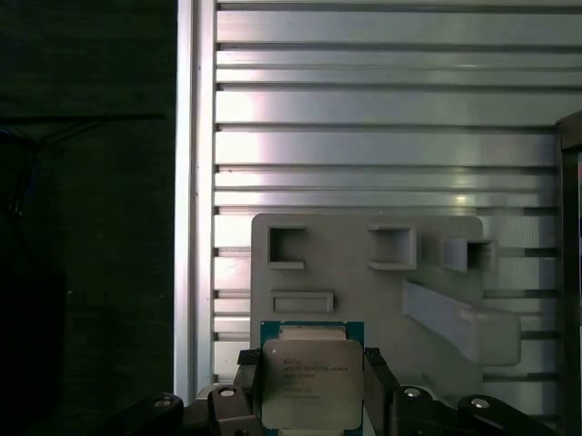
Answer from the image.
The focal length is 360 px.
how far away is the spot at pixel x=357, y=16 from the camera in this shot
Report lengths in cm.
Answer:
Estimated at 34.9 cm.
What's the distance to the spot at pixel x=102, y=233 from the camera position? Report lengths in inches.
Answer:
46.1 in or so.
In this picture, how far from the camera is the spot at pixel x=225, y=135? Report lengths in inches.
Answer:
That's 13.6 in.
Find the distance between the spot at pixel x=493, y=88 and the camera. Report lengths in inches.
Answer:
Looks like 13.7 in.
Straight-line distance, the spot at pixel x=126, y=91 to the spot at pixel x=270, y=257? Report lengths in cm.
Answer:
The distance is about 112.9 cm.
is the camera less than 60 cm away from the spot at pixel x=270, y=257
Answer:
yes
